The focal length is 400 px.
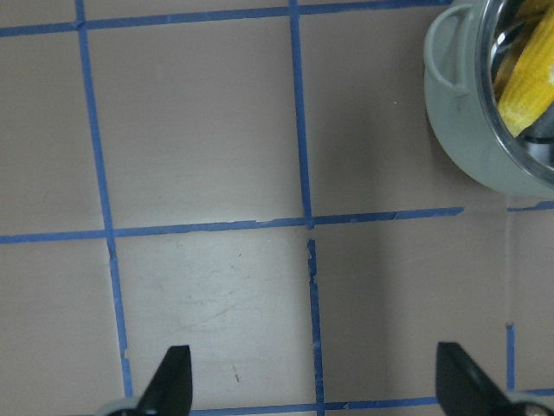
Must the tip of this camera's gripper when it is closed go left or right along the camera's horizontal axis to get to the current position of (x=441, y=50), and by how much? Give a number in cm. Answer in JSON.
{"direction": "right", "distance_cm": 13.1}

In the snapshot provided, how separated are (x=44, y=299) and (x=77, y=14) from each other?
1.096 ft

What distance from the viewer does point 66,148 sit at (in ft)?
1.521

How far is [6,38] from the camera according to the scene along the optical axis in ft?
1.470

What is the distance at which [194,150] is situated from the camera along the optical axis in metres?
0.464

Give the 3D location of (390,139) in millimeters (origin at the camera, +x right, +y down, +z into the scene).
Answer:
(128, -80, 463)

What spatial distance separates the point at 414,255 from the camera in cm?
47.9

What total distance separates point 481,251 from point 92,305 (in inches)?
18.63

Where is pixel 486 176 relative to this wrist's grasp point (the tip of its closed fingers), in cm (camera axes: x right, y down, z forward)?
(18.8, -9.0, 22.9)

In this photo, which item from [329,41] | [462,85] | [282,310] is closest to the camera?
[462,85]

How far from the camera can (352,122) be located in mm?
460

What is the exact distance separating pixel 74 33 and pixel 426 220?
1.491 feet

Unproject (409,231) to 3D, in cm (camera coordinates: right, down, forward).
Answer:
(15.5, 2.6, 47.6)

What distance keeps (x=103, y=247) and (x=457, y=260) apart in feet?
1.386

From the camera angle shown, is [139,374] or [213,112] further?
[139,374]

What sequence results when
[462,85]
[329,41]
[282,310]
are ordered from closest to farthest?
[462,85] < [329,41] < [282,310]

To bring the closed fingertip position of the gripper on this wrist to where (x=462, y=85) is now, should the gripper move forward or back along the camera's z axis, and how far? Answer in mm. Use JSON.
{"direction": "forward", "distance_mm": 177}

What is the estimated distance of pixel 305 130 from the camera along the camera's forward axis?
0.461 meters

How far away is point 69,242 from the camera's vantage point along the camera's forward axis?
47.7 cm

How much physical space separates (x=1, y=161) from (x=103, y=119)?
131 millimetres

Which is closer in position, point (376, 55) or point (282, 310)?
point (376, 55)

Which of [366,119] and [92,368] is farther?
[92,368]

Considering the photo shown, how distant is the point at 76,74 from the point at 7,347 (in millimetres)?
344

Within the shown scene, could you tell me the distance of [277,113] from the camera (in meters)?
0.459

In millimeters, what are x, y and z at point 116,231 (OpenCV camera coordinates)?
(-193, 26, 476)

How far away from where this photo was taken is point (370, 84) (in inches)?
17.90

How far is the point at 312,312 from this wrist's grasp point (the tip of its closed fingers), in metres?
0.335
